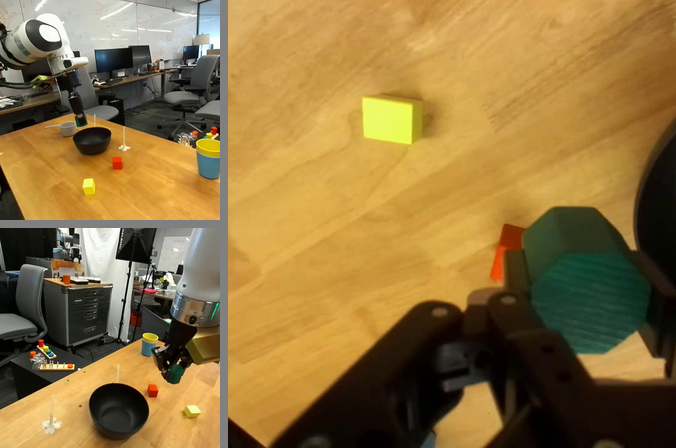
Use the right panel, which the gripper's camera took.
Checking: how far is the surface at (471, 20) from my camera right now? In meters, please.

0.294 meters

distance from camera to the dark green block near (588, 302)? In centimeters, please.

14.0 centimeters

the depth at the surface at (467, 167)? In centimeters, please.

34.7 centimeters

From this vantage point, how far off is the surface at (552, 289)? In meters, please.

0.140 meters

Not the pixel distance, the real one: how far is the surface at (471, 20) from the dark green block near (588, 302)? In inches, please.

8.7 inches

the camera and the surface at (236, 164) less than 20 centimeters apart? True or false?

false

